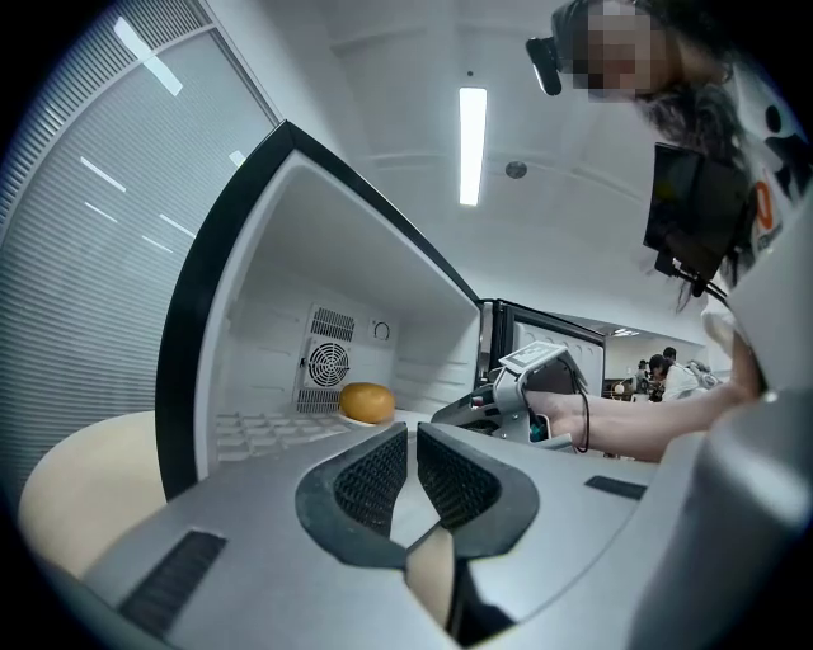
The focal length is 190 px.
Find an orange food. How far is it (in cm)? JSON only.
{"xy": [367, 401], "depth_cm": 25.8}
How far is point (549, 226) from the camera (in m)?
2.23
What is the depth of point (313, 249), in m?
0.19
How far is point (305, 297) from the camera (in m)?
0.29
